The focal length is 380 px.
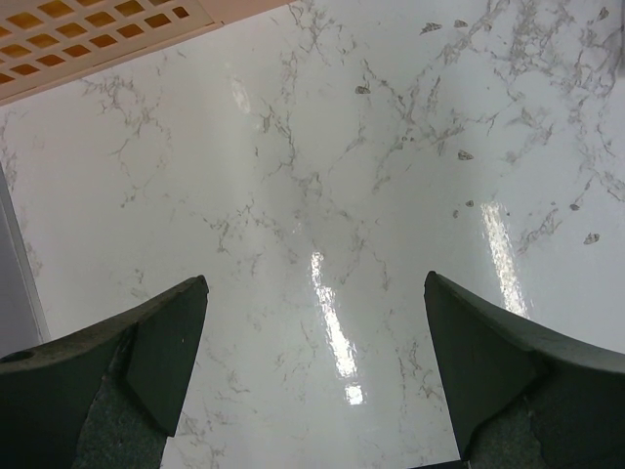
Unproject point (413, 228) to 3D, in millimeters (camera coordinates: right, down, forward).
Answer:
(68, -5, 274)

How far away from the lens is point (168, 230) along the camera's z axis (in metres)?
0.292

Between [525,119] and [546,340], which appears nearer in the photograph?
[546,340]

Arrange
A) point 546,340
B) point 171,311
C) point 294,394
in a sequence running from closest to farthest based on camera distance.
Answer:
1. point 546,340
2. point 171,311
3. point 294,394

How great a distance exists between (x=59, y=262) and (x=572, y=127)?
1.298 ft

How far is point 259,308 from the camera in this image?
0.950 ft

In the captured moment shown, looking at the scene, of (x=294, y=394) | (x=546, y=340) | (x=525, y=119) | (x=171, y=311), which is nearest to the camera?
(x=546, y=340)

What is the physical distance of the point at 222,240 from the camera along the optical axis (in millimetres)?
289

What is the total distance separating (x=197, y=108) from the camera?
284mm

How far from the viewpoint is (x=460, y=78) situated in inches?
10.40

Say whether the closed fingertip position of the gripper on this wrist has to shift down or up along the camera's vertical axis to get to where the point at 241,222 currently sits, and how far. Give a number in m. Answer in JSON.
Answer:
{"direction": "up", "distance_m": 0.029}

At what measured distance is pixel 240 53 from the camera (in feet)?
0.913

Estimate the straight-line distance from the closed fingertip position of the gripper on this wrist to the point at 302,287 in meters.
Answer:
0.138

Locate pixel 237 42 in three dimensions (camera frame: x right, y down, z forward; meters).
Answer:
(-0.059, -0.141, 0.278)

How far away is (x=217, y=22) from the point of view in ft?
0.892

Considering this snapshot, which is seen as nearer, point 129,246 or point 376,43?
point 376,43

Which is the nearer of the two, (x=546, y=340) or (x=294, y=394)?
(x=546, y=340)

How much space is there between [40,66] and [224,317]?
22.2 cm

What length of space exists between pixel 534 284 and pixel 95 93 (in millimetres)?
355

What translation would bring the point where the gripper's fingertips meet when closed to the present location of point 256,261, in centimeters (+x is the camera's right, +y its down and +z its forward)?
(-4.5, 0.1, 13.8)

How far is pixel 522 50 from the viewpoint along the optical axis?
0.259 metres

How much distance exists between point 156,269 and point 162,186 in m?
0.064

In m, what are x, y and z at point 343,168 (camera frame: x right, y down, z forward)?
(0.018, -0.048, 0.276)

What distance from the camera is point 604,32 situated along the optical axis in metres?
0.253

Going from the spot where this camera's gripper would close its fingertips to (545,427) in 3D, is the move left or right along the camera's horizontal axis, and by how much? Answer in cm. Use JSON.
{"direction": "right", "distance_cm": 4.4}

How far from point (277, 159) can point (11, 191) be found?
0.219m

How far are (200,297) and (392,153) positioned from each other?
0.181 m
